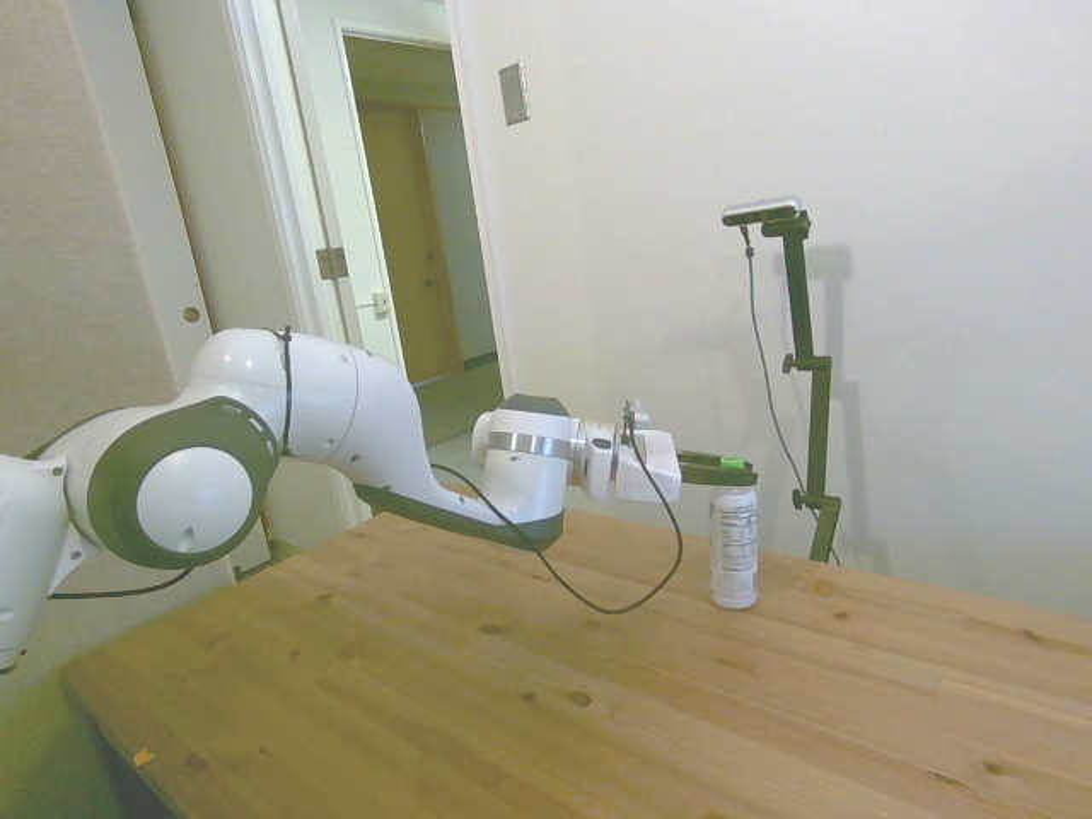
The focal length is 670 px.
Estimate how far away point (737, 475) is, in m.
0.819
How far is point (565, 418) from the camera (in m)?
0.756
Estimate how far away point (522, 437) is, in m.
0.734
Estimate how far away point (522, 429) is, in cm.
73.6
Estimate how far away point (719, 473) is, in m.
0.818
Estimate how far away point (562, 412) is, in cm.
75.4
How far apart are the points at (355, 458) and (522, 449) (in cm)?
19.3
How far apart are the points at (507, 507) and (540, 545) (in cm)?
5.6
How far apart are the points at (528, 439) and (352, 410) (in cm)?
21.2
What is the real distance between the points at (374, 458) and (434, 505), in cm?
8.5
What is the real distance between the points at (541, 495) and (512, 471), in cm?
4.1
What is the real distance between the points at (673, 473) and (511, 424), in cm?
18.9
